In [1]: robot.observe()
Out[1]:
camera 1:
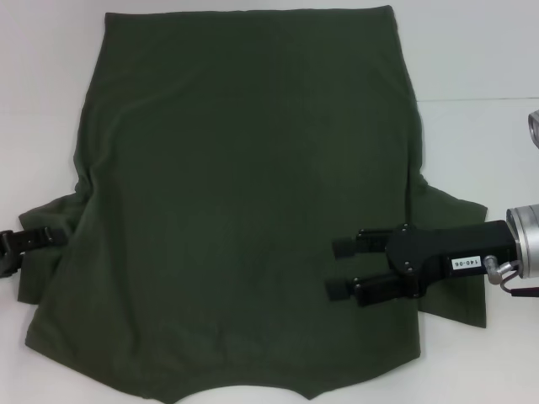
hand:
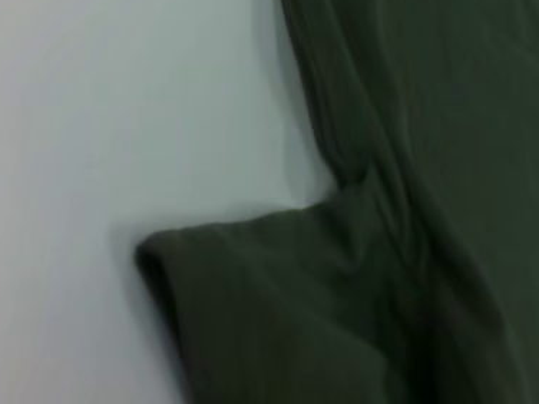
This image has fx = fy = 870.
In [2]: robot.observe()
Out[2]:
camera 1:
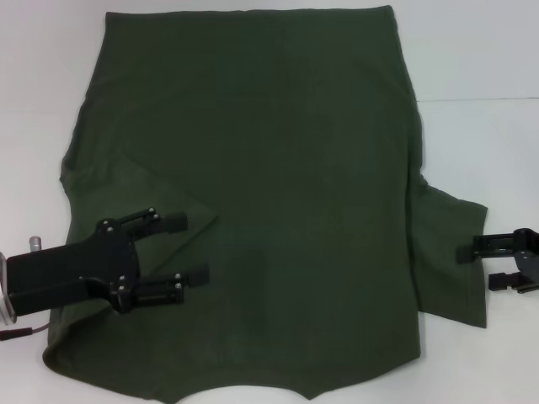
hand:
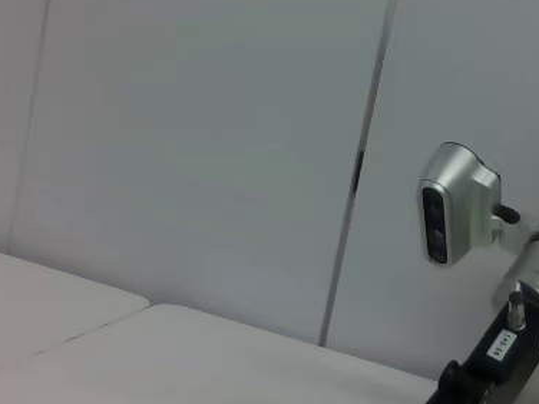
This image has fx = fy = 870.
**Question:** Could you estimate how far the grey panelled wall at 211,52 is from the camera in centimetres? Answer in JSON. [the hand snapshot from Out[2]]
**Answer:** {"result_cm": 82.9}

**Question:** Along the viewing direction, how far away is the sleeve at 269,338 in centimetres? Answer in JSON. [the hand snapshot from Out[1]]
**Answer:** {"result_cm": 22.8}

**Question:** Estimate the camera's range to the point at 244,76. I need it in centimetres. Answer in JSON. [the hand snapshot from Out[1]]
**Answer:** {"result_cm": 27.4}

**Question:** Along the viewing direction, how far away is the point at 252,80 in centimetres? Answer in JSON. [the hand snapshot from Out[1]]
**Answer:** {"result_cm": 27.6}

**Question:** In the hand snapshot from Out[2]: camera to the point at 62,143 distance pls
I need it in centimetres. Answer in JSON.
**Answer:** {"result_cm": 89.0}

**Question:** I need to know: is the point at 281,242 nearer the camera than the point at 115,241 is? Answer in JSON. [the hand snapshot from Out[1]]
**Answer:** {"result": false}

